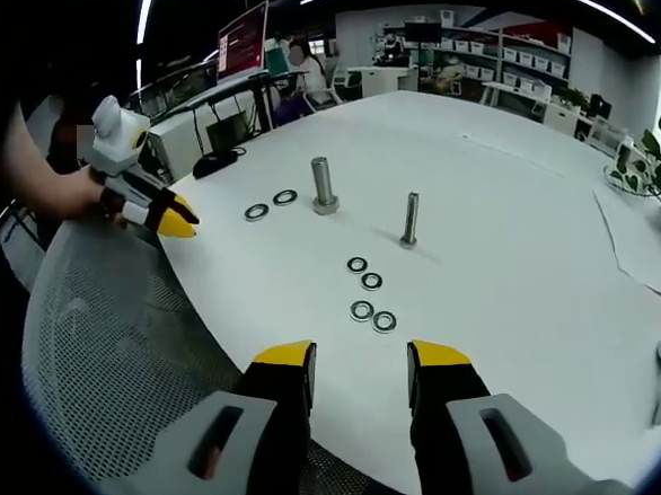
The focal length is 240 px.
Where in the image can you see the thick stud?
(324,185)

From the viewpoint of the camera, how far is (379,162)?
0.379 meters

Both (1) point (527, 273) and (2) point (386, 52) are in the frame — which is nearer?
(1) point (527, 273)

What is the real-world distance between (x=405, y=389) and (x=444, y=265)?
0.125 meters

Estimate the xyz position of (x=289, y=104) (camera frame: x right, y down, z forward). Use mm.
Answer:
(-429, -1384, 1999)

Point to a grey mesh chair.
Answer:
(111, 354)

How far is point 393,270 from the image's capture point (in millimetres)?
219

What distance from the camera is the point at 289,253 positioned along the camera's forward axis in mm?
255

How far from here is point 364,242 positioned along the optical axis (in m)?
0.250

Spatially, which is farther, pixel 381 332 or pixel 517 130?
pixel 517 130

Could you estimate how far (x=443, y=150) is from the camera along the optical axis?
39.6 centimetres

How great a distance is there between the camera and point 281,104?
77.92 inches

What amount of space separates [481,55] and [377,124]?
468.4 cm

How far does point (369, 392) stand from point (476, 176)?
34.8 cm

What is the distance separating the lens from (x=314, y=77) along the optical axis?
1.858 m

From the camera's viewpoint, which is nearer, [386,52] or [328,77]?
[328,77]

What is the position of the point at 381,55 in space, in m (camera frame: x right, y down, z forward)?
(0.855, -3.521, 3.254)

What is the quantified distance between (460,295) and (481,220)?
4.77 inches

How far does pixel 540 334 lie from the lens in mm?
137
